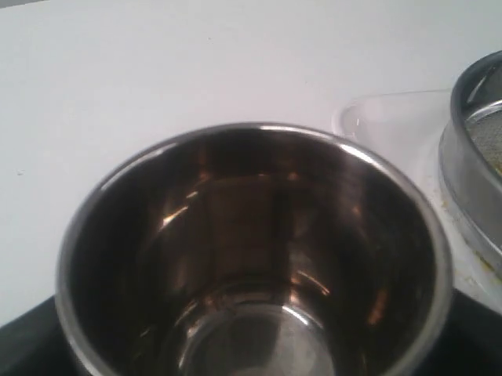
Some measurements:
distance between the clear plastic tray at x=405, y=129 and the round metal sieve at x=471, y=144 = 8.1cm.
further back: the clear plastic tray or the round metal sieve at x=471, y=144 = The clear plastic tray.
